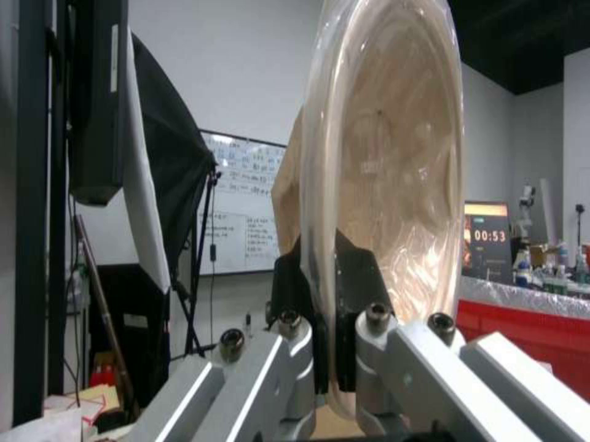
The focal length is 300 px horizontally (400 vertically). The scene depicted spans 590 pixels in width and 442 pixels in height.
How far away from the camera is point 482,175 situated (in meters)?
4.651

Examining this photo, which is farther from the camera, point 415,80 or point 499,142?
point 499,142

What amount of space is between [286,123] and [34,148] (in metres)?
2.450

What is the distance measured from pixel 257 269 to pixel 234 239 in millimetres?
286

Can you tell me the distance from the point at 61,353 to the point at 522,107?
6445 mm

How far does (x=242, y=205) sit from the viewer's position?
2556 millimetres

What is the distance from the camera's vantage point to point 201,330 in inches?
99.18

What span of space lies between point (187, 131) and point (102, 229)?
151.6 centimetres

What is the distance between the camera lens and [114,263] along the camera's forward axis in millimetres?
2303

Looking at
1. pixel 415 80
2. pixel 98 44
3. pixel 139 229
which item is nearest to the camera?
pixel 415 80

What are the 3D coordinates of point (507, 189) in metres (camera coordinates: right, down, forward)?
(3.601, -0.465, 5.075)

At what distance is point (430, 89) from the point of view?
0.172 m

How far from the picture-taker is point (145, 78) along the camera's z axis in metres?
1.016

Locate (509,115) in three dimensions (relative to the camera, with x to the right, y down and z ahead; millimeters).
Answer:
(3734, -1450, 5210)

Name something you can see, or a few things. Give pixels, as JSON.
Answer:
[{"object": "bowl", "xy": [393, 172]}]

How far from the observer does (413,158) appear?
18.9 cm

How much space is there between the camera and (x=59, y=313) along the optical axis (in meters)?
0.995

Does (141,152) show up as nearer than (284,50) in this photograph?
Yes
